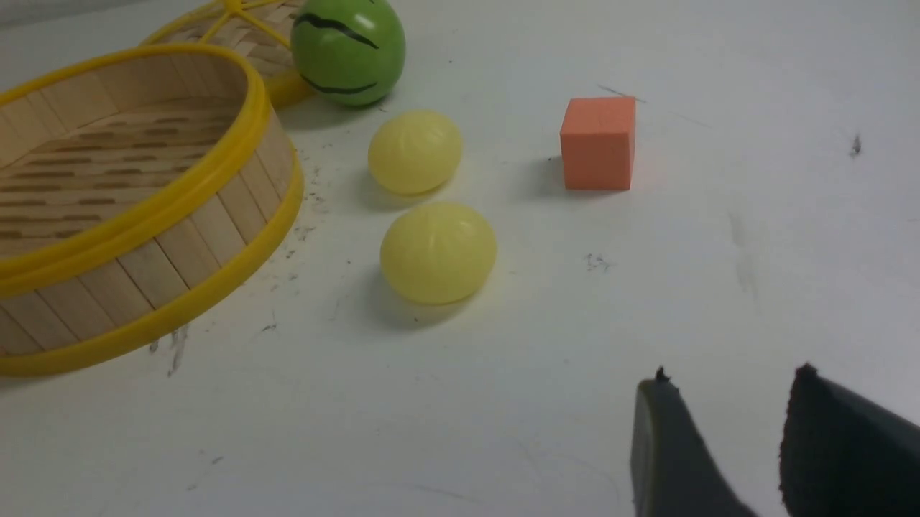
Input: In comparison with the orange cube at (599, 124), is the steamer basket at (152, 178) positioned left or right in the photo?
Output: left
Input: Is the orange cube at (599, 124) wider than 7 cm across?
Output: nope
